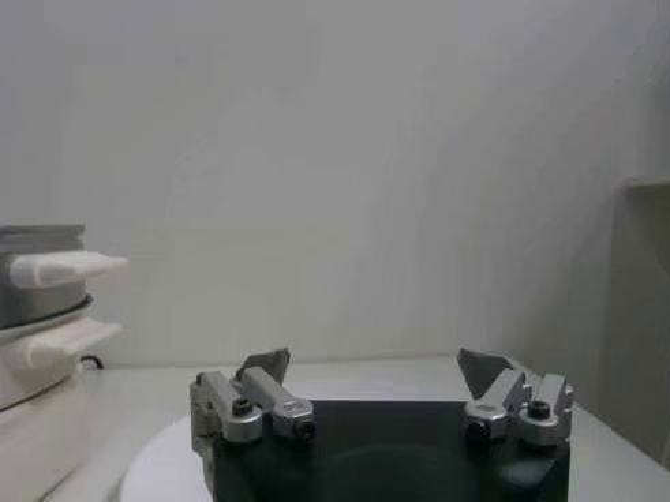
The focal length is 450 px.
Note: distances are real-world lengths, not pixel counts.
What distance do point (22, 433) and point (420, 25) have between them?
691mm

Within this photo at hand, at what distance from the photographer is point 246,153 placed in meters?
0.686

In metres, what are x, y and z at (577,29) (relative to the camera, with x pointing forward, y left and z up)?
(0.683, -0.382, 0.349)

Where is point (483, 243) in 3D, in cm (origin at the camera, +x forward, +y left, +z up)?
(70.7, -23.9, 1.2)

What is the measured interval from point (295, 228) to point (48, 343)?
404mm

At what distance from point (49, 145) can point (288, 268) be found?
0.397m

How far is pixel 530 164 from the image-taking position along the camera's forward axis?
0.698 meters

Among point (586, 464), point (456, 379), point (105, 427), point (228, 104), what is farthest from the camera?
point (228, 104)

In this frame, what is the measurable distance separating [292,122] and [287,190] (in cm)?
10.4

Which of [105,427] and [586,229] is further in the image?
[586,229]

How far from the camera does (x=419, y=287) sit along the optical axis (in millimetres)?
710

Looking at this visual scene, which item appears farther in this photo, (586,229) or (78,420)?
(586,229)

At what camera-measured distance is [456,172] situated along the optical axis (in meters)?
0.696

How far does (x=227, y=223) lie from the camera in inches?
27.29

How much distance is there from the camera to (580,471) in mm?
383

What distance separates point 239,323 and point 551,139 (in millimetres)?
575

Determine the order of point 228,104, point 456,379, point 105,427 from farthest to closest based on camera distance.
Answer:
point 228,104 → point 456,379 → point 105,427

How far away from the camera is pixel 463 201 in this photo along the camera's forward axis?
27.58 inches

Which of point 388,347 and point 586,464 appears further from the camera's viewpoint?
point 388,347

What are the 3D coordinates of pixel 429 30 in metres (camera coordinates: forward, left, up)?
(0.678, -0.145, 0.338)

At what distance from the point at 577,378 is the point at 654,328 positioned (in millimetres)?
156

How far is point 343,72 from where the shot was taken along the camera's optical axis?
680 millimetres

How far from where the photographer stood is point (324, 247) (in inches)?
27.56
